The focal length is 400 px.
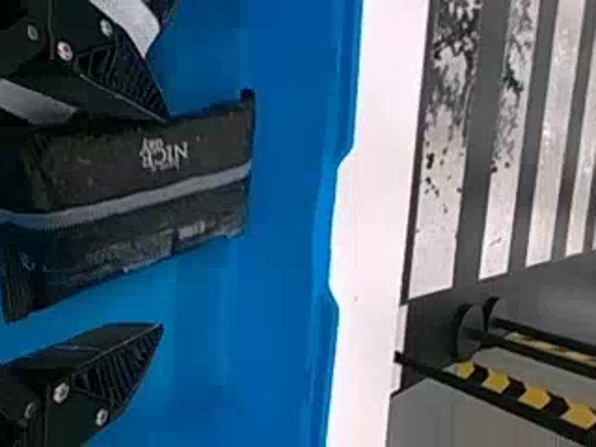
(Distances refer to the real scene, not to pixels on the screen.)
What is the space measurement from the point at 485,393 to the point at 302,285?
1451 mm

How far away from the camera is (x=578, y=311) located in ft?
12.767

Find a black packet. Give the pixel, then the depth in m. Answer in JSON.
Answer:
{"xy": [108, 196], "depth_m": 0.178}

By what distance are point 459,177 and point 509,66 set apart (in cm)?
78.1

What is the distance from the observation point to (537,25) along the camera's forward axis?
7.843 ft

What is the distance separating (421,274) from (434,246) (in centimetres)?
16.0

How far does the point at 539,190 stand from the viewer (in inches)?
109.50

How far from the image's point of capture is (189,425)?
25.6 centimetres

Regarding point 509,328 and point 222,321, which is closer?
point 222,321

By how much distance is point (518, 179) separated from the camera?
250.9 cm

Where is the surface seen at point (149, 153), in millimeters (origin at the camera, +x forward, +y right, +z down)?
(189, -69, -33)

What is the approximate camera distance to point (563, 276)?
3.427m

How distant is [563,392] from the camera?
196.4 cm

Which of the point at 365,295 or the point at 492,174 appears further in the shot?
the point at 492,174

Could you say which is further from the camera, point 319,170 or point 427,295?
point 427,295

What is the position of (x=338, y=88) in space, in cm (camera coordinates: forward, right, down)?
(21.6, 2.2, -7.3)

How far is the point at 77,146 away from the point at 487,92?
229.3 centimetres

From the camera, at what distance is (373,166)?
36.0cm
